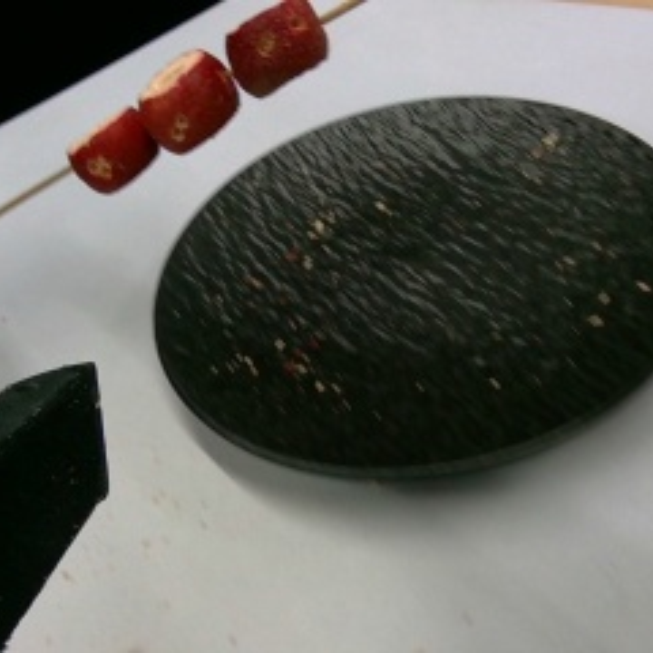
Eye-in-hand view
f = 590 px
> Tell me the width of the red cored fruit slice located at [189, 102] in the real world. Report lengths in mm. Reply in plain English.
A grasp on the red cored fruit slice located at [189, 102] requires a jaw opening of about 30 millimeters.
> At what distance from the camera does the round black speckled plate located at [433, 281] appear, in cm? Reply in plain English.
The z-distance from the camera to the round black speckled plate located at [433, 281] is 23.2 centimeters.
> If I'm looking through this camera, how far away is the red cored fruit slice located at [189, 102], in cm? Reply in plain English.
Looking through the camera, the red cored fruit slice located at [189, 102] is about 17.5 centimeters away.
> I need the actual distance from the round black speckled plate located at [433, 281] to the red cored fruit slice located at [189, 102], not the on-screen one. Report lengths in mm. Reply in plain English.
The direct distance between the round black speckled plate located at [433, 281] and the red cored fruit slice located at [189, 102] works out to 111 millimeters.
